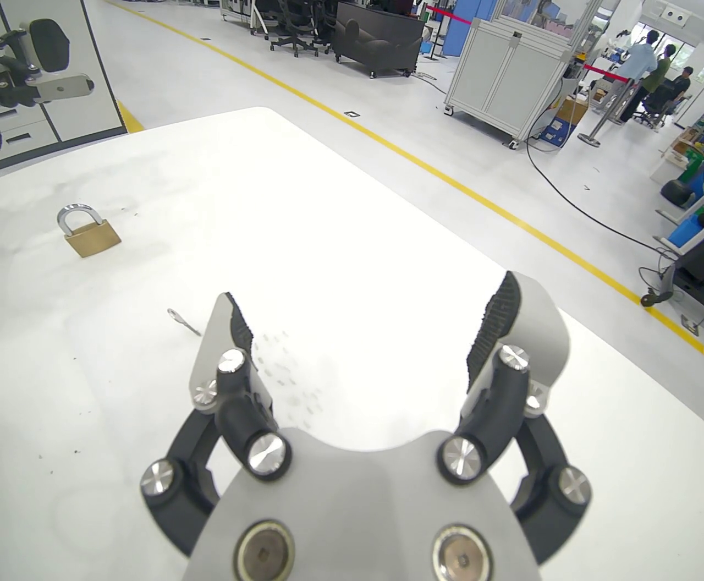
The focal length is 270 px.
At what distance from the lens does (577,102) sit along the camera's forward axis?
2608mm

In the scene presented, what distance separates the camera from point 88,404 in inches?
7.73

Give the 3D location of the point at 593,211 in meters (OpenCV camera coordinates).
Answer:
(1.873, -0.521, 2.064)

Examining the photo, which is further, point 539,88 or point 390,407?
point 539,88

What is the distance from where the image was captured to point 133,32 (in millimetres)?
3062

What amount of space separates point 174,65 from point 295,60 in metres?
1.52

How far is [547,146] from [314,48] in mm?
3437

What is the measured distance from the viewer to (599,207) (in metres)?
2.13

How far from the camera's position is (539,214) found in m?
1.87

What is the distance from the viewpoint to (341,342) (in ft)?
0.89

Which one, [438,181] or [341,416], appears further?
[438,181]

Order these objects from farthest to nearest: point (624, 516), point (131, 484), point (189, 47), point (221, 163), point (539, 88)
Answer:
point (189, 47) → point (539, 88) → point (221, 163) → point (624, 516) → point (131, 484)

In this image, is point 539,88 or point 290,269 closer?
point 290,269

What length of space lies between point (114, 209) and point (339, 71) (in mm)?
4015

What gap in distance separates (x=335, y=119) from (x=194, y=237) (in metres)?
2.45

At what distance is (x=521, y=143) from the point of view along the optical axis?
2.76 meters

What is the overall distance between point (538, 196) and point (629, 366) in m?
2.16

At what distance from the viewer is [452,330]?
0.30 meters

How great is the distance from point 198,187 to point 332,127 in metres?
2.16

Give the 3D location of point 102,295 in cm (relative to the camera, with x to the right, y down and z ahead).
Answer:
(-27.6, 2.1, 25.7)

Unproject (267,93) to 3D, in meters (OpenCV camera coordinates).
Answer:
(-0.891, -1.739, 2.418)

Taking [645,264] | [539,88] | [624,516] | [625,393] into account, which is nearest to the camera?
[624,516]

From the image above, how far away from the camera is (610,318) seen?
132.5 centimetres
